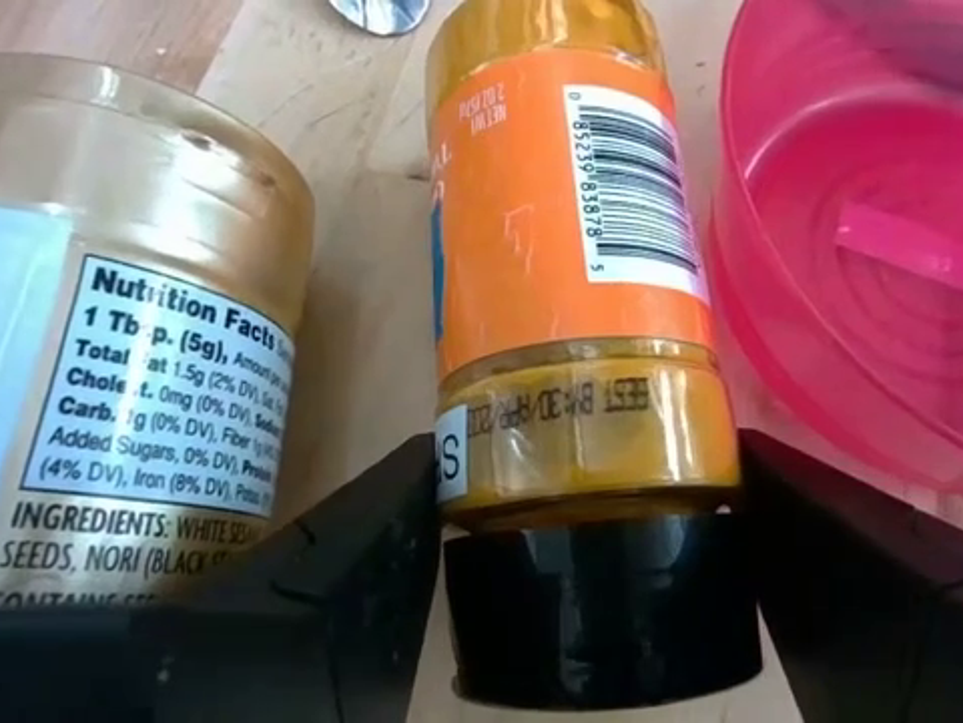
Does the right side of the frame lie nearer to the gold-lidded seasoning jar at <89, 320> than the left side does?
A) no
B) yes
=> A
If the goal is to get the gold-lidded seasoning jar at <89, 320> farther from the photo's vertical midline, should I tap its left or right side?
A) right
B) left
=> A
